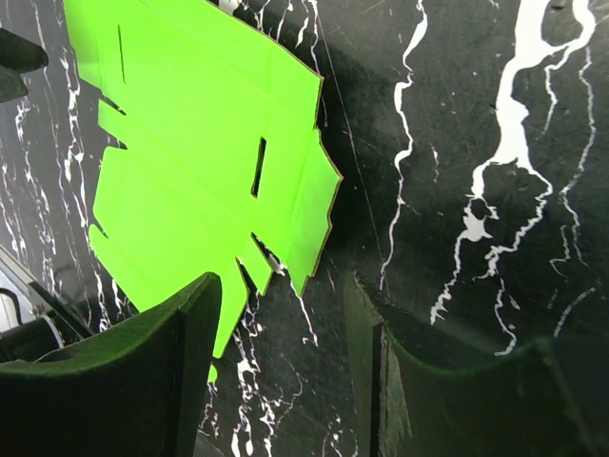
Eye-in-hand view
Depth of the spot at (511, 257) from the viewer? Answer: 0.138 metres
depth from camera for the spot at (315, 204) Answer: 0.172 metres
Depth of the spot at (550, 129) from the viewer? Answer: 0.120 metres
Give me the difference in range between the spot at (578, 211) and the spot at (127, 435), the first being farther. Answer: 0.054 metres
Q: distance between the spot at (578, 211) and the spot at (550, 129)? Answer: 0.026 metres
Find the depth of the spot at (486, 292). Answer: 0.147 metres
